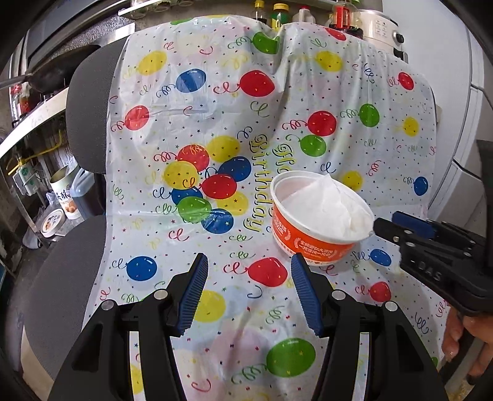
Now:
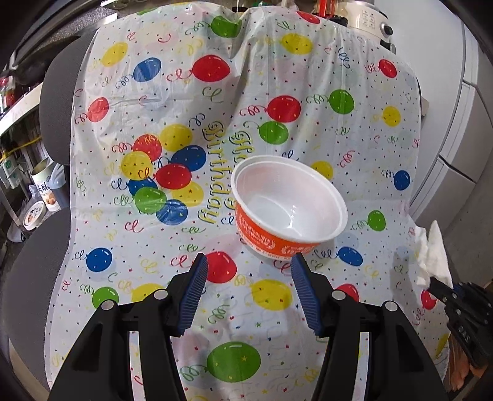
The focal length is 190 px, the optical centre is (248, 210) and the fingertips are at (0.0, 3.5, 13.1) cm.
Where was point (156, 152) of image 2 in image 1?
[203, 162]
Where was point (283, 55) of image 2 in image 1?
[318, 72]
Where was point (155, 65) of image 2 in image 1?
[200, 77]
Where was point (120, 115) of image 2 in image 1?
[163, 125]
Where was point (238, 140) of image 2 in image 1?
[280, 152]
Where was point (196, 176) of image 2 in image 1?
[241, 186]
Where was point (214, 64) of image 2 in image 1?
[260, 79]
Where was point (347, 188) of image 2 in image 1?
[374, 194]
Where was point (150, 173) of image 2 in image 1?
[196, 183]
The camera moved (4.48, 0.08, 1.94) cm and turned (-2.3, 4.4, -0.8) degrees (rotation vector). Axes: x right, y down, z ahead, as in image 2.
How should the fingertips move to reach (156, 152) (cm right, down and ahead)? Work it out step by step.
Match in image 1: (203, 162)
Lens distortion: too large to triangulate
Depth by eye: about 23.6 cm
Right of the camera: about -13.0 cm
Down from the camera: about -8.1 cm
Offset = (right, down, depth) - fingertips = (-13.0, -8.1, 23.6) - (0.0, 3.5, 13.1) = (-13.0, -11.6, 10.5) cm
Between the fingers? no
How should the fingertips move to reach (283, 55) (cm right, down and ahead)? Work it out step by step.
Match in image 1: (318, 72)
Lens distortion: too large to triangulate
Depth by eye: about 19.9 cm
Right of the camera: about 4.8 cm
Down from the camera: about -21.9 cm
Offset = (right, down, depth) - fingertips = (4.8, -21.9, 19.9) - (0.0, 3.5, 13.1) = (4.8, -25.4, 6.8) cm
Between the fingers? no
